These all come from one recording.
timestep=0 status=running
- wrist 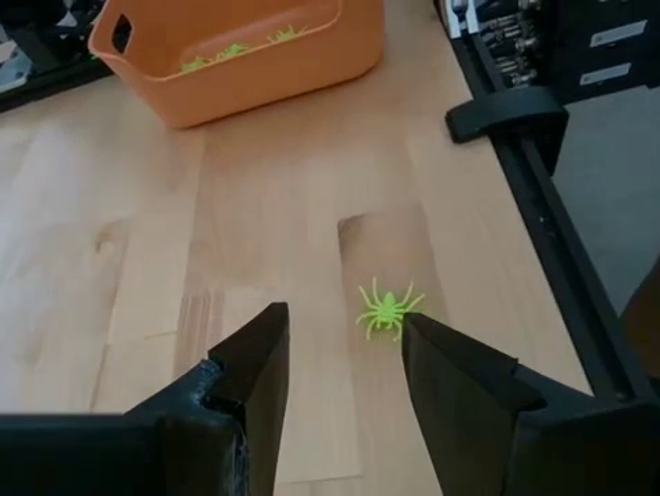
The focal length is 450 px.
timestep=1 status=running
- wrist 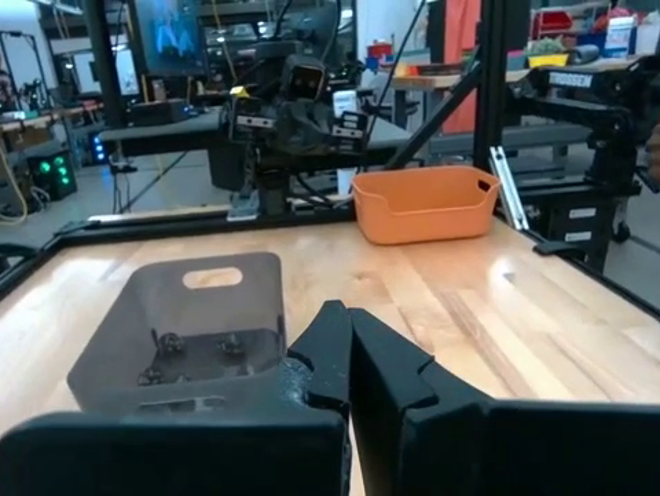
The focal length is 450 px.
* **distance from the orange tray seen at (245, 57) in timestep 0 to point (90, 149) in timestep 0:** 174 millimetres
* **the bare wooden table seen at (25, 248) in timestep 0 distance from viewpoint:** 317 millimetres
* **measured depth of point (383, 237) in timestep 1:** 651 millimetres
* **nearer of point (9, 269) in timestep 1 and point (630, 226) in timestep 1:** Point (9, 269) in timestep 1
